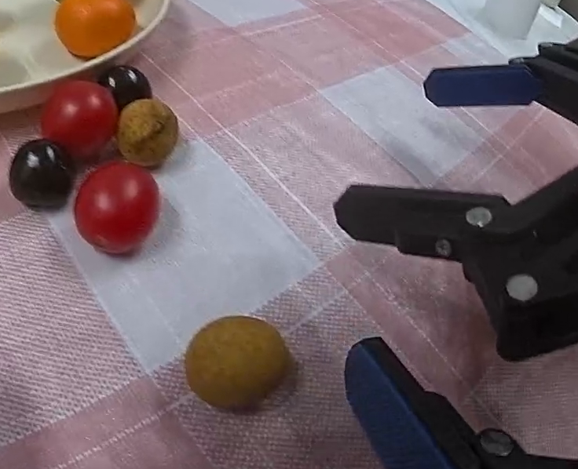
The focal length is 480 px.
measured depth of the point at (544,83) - 18.6 centimeters
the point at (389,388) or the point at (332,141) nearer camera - The point at (389,388)
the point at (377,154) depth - 22.6 centimeters
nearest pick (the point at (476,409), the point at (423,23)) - The point at (476,409)
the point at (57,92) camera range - 16.0 centimeters
